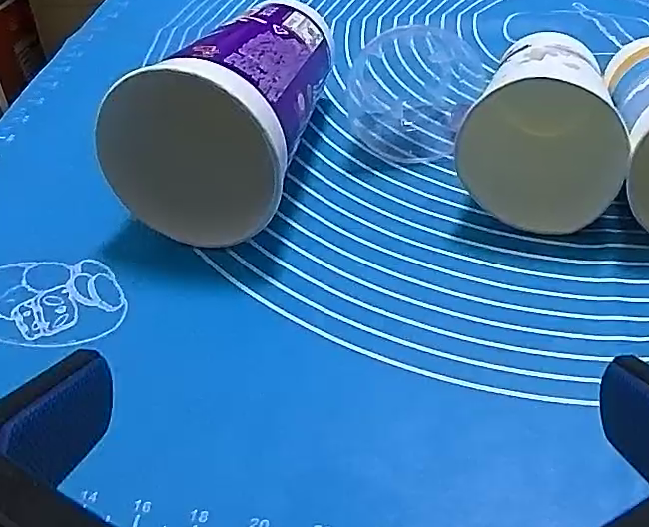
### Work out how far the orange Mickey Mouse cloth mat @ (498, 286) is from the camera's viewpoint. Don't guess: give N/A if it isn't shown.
N/A

### Determine whether the white cup @ (545, 140) is positioned at a distance of less than 540 mm from the camera. Don't guess: give N/A if it isn't shown.
yes

### In this picture, how far from the camera is the spot at (209, 465)?
235 mm

### Say the depth of the purple cup @ (221, 130). Don't guess: give N/A if it isn't shown.
274 mm

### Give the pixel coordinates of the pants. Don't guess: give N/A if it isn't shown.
N/A

